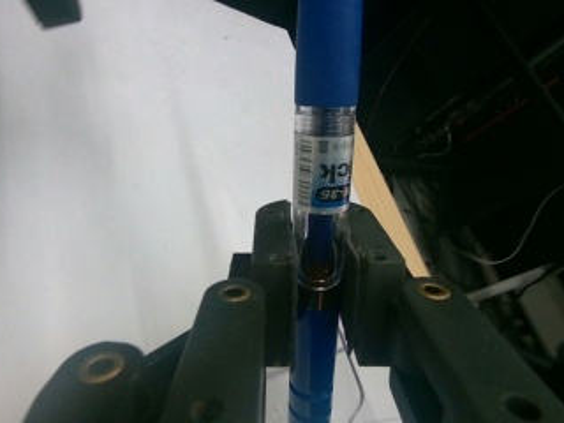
the spot at (6, 404) to the blue pen at (326, 106) dist: 18.4 cm
estimated depth of the spot at (6, 404): 16.0 cm
farther from viewpoint the blue pen at (326, 106) vs the spot at (441, 180): the spot at (441, 180)
the spot at (53, 111) to the spot at (441, 180) straight line: 180.2 cm
deeper of the spot at (53, 111) and the spot at (272, 175): the spot at (272, 175)
viewer distance to the spot at (32, 171): 21.5 cm
further back: the spot at (471, 129) or the spot at (459, 53): the spot at (471, 129)
